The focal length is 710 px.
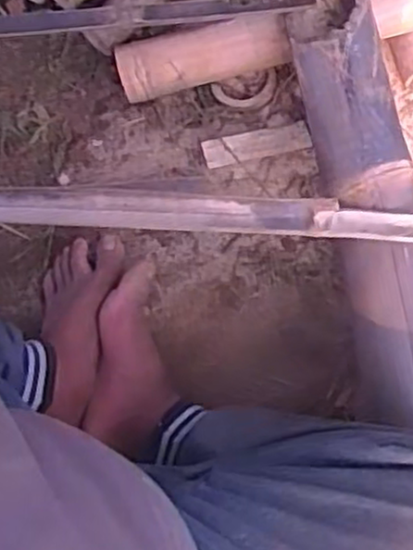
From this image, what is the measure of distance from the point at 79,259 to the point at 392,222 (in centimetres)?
35.7

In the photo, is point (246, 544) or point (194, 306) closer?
point (246, 544)

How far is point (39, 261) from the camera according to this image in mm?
880

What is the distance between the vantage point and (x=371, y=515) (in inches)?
21.69

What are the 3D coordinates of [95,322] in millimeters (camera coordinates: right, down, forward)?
(-115, 47, 787)

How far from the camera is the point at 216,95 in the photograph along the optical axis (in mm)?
886

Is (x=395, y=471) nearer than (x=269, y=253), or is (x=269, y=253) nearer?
(x=395, y=471)

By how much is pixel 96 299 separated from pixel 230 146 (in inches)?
9.37

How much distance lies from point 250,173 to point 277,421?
312 millimetres

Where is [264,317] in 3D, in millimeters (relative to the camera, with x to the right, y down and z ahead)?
(68, 47, 841)

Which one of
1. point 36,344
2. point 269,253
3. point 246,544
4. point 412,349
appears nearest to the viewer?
point 246,544

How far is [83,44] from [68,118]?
4.18 inches

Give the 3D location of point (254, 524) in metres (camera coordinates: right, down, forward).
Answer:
(0.037, 0.183, 0.564)

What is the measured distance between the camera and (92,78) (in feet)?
3.025

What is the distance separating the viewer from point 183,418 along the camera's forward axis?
0.753 meters

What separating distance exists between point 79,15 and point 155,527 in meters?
0.595

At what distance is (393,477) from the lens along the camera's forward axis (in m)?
0.569

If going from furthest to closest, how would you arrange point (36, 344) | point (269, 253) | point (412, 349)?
point (269, 253) > point (36, 344) > point (412, 349)

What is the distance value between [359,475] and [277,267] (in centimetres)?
31.5

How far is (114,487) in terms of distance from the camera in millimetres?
430

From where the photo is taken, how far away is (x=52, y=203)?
2.541 feet

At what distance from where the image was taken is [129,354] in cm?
77.5

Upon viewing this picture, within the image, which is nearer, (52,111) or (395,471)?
(395,471)
